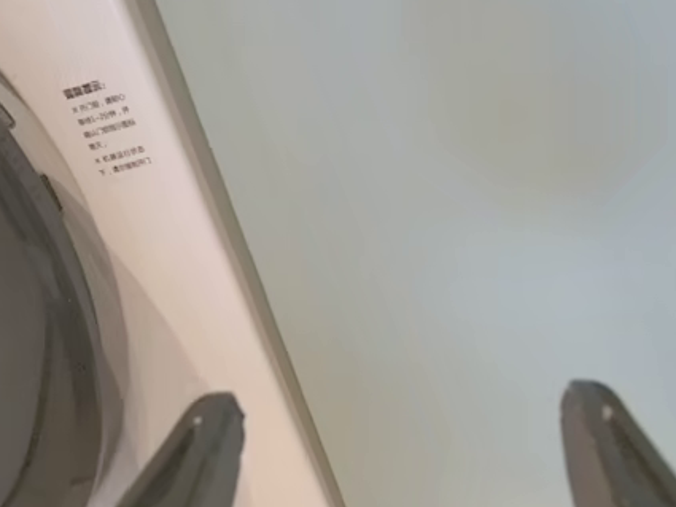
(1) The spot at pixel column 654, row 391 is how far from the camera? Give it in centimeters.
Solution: 43.2cm
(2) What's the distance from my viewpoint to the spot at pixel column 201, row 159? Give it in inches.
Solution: 15.9in
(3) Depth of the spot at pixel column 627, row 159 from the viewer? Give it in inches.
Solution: 14.7in
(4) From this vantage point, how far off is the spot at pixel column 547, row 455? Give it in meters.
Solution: 0.459m
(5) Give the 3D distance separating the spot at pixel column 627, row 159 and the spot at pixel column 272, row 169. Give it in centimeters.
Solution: 17.6cm
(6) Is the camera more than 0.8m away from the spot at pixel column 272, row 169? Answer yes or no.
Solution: no
